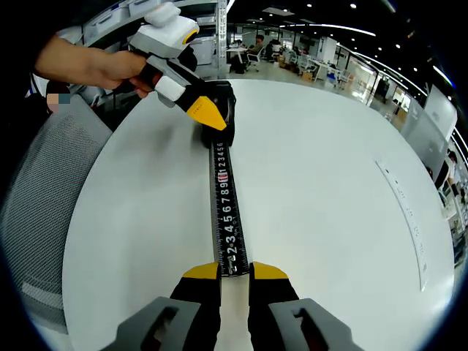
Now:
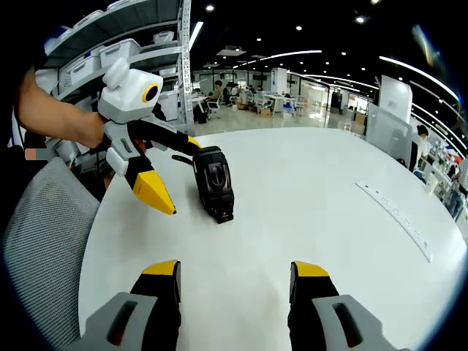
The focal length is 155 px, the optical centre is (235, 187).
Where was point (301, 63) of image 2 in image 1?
[353, 40]
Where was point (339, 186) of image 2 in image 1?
[357, 158]
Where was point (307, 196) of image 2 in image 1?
[317, 154]
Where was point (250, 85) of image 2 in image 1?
[295, 46]
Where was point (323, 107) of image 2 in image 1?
[368, 90]
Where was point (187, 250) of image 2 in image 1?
[173, 176]
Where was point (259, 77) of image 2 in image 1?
[306, 41]
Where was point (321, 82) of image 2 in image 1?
[370, 65]
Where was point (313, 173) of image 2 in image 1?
[332, 136]
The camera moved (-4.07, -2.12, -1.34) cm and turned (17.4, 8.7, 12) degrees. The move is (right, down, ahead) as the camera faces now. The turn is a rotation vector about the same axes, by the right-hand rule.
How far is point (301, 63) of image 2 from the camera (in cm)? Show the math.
Same point in image 1: (353, 40)
Lens distortion: too large to triangulate
Estimated depth ≈ 386.4 cm
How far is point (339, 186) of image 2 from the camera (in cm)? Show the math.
Same point in image 1: (357, 158)
Lens distortion: too large to triangulate
Estimated depth ≈ 28.6 cm
